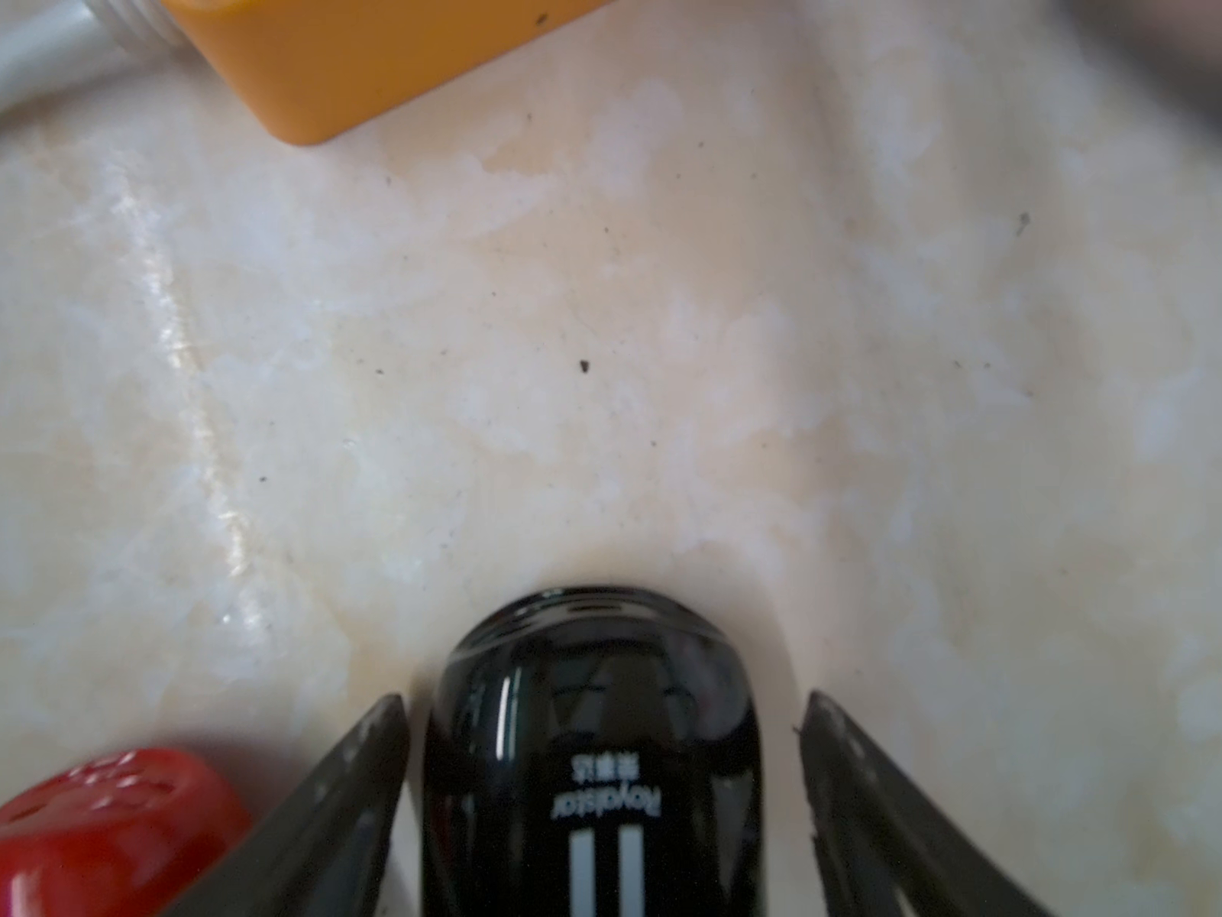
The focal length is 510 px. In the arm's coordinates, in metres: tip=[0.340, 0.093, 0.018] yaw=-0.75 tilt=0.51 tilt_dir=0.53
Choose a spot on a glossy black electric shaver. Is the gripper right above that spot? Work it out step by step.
Glossy black electric shaver: pixel (592, 761)
Spot straight below the gripper: (605, 732)
Offset right in the image: about -0.004 m
Offset up in the image: about 0.006 m, ignoring height (the point only appears below the landing spot because of the viewpoint)
Image right, in the arm's axes = (cos(yaw), sin(yaw)) = (cos(-0.75), sin(-0.75)) = (0.732, -0.682)
Image up, in the arm's axes = (-sin(yaw), cos(yaw)) = (0.682, 0.732)
Move = offset right * image right + offset up * image up = -0.004 * (0.732, -0.682) + 0.006 * (0.682, 0.732) = (0.001, 0.007) m
New position = tip + move = (0.340, 0.093) + (0.001, 0.007) = (0.341, 0.100) m
Distance to move = sqrt(0.001^2 + 0.007^2) = 0.007 m
Lined up (within 0.02 m)? 0.007 < 0.02, so yes
